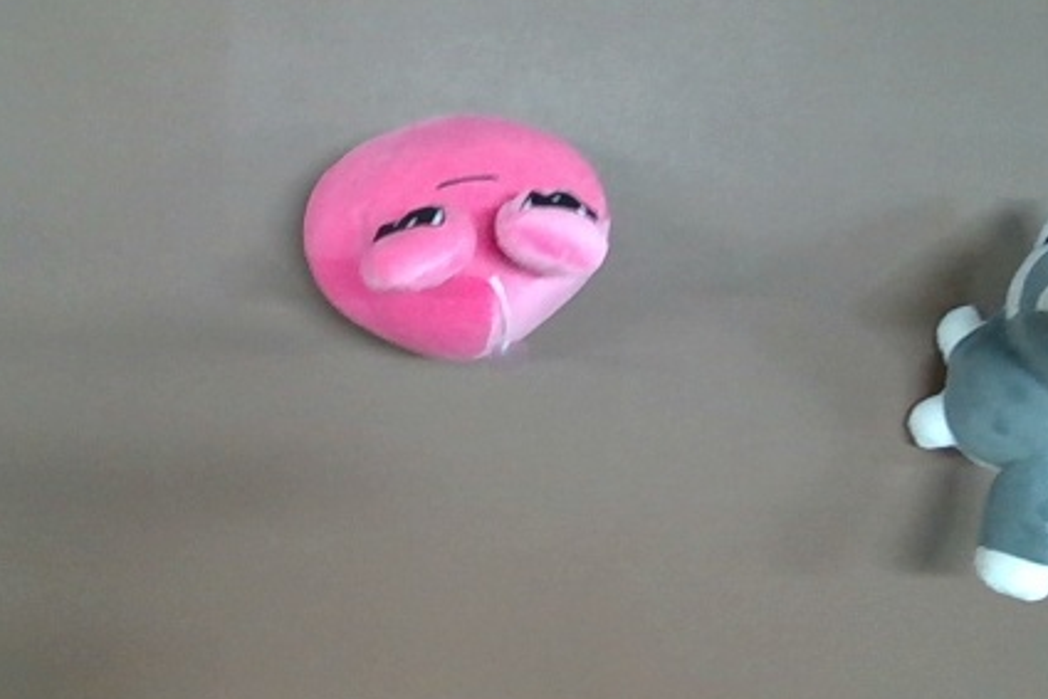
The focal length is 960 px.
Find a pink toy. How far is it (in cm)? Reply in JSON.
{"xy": [453, 228], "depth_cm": 48.5}
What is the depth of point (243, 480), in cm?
69.2
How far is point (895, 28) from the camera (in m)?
0.676
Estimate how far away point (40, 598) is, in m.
0.693
